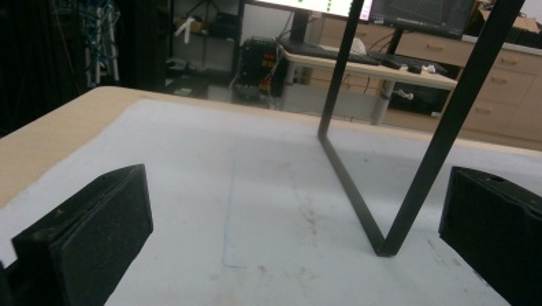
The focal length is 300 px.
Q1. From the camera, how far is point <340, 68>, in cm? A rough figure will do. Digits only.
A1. 33

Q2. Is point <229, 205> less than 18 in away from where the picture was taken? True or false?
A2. True

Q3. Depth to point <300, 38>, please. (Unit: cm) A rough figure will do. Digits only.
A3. 148

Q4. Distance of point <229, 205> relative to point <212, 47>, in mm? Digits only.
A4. 3022

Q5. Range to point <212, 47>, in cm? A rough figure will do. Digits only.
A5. 298

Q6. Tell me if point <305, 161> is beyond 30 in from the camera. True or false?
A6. False

